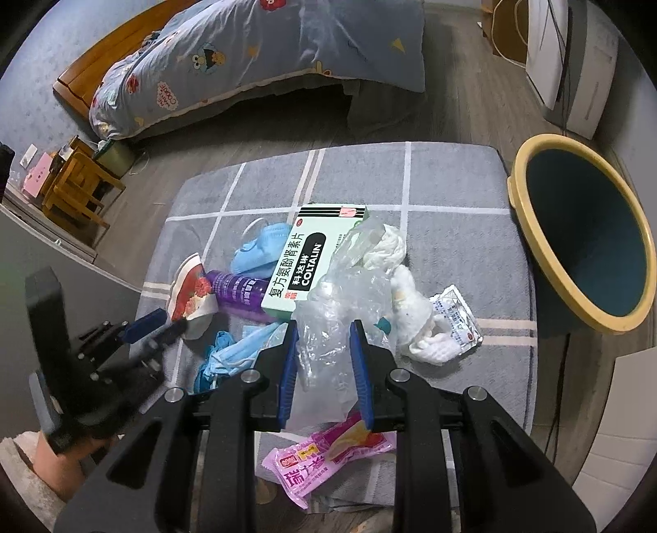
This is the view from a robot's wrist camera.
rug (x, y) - 452,230
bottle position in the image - 238,289
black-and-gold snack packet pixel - Can't see any black-and-gold snack packet.
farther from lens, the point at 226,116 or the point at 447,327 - The point at 226,116.
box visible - 1.
